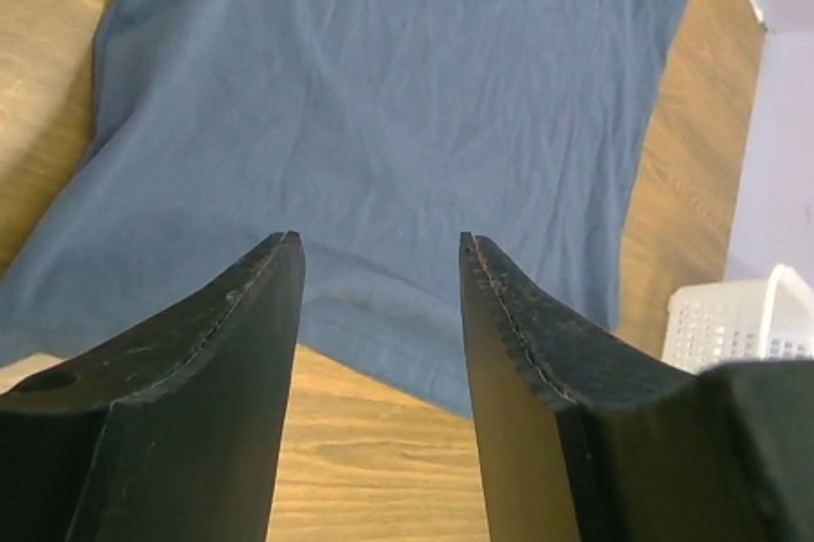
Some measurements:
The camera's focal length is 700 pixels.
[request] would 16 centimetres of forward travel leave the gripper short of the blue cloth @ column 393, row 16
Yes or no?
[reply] yes
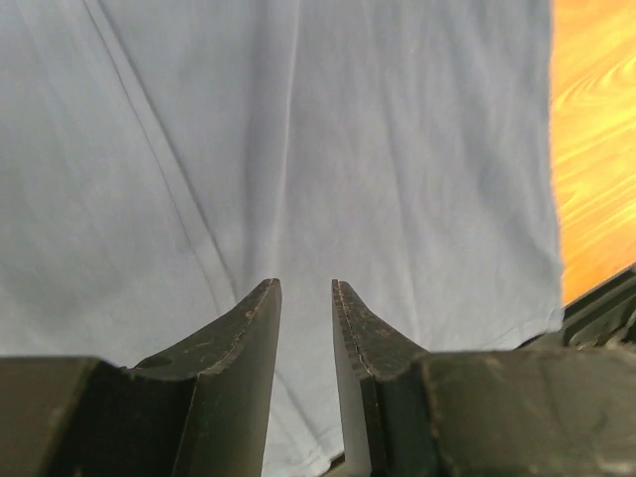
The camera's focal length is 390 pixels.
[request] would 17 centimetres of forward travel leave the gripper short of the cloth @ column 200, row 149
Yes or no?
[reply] no
